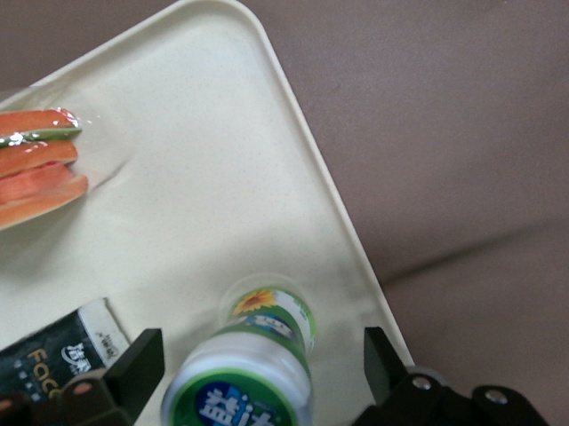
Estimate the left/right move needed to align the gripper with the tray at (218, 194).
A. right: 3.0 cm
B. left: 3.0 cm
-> B
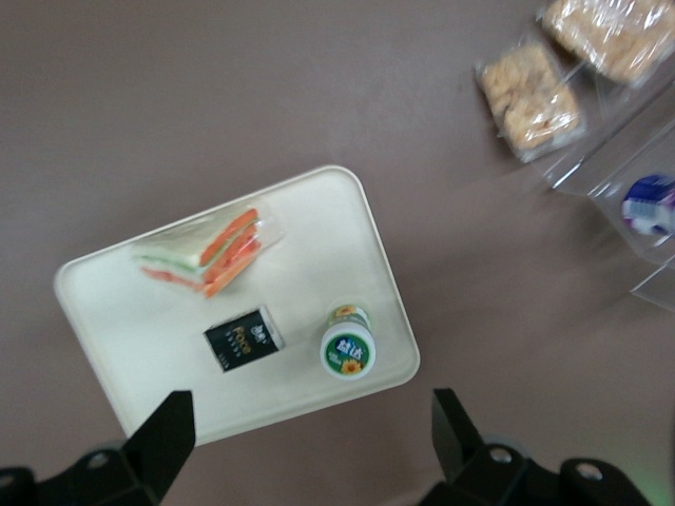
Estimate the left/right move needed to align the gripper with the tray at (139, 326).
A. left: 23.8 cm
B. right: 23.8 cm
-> A
